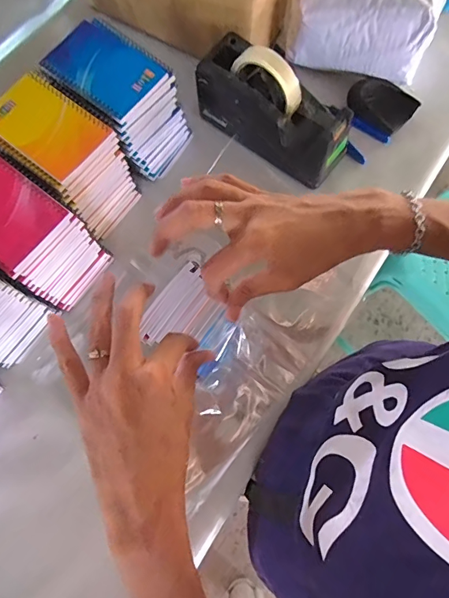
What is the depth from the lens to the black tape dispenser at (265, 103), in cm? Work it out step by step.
Opposite edges: (201, 59), (341, 157)
Actual span across the line of sight ≈ 22.0 cm
Span in the image = √((341 − 201)² + (157 − 59)²) = 171 px
Focal length ≈ 420 px
Depth = focal length × actual span ÷ span in the image = 420 × 22.0 ÷ 171 = 54.0 cm
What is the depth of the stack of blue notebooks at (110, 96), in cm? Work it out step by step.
Opposite edges: (68, 34), (181, 154)
Actual span across the line of sight ≈ 21.0 cm
Span in the image = √((181 − 68)² + (154 − 34)²) = 165 px
Depth = focal length × actual span ÷ span in the image = 420 × 21.0 ÷ 165 = 53.5 cm
